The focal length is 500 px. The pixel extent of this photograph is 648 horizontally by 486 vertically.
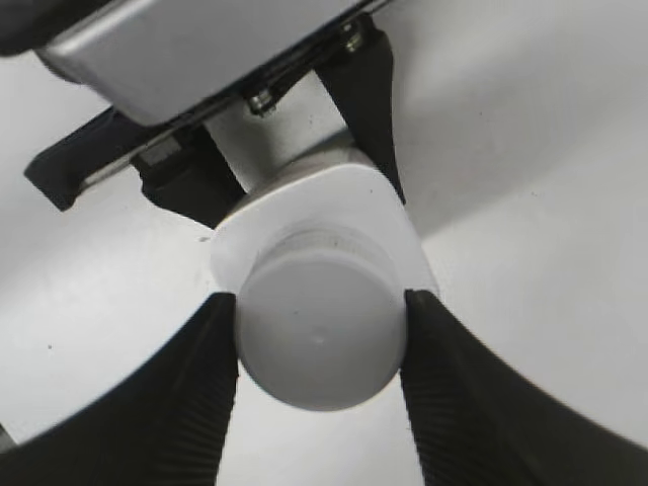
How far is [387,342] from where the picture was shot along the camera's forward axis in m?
0.106

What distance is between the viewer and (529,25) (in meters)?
0.207

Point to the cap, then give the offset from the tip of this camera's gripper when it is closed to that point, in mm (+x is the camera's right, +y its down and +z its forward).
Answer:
(319, 339), offset (0, -1, -14)

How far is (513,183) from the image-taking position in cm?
22.3

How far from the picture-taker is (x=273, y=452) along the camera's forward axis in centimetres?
26.8

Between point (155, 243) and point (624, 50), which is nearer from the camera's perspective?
point (624, 50)

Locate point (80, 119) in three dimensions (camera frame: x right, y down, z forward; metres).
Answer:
(-0.117, -0.050, 0.238)

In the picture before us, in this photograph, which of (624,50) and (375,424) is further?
(375,424)

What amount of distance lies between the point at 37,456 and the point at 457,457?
0.060 metres

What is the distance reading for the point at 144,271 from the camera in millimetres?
252

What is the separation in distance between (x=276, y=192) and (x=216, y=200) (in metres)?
0.050

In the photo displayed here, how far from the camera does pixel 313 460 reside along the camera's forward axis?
26.6 cm

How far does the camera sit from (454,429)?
0.082m

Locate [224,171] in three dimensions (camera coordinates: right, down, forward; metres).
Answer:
(-0.040, -0.021, 0.196)

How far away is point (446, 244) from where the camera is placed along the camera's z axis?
0.232 m

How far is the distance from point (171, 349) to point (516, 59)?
0.186 m

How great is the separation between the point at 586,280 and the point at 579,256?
0.012m

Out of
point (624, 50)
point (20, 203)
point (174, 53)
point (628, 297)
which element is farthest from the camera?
point (20, 203)
